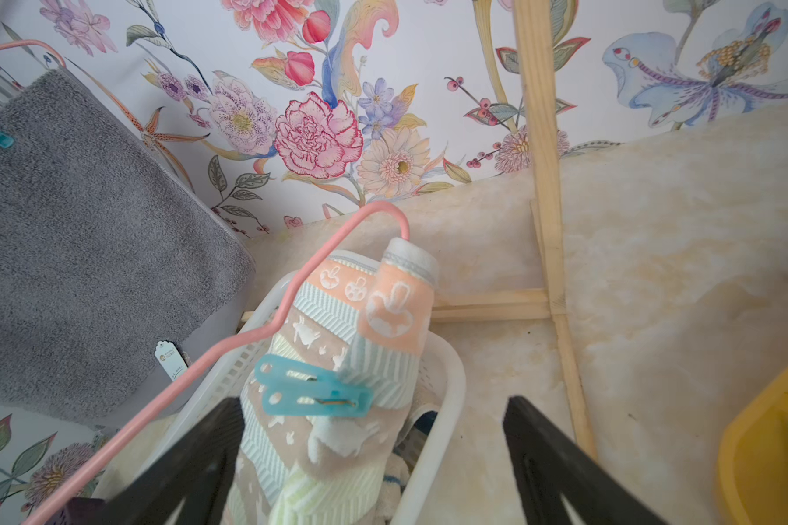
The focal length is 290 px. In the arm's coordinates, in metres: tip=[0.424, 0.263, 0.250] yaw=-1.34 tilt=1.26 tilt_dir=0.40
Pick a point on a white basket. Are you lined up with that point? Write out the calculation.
White basket: at (441, 369)
Spot straight below the gripper: (503, 501)
Offset right in the image ≈ -0.010 m
Offset up in the image ≈ 0.067 m
Image right, in the arm's axes = (cos(yaw), sin(yaw)) = (cos(-1.34), sin(-1.34)) = (0.229, -0.973)
Image up, in the arm's axes = (-sin(yaw), cos(yaw)) = (0.973, 0.229)
Move = offset right · image right + offset up · image up = -0.010 · (0.229, -0.973) + 0.067 · (0.973, 0.229) = (0.063, 0.025) m
Target = tip + move = (0.424, 0.263) + (0.063, 0.025) = (0.487, 0.288) m
Distance to move = √(0.063² + 0.025²) = 0.068 m
Lined up (within 0.02 m)? 0.068 ≥ 0.02, so no
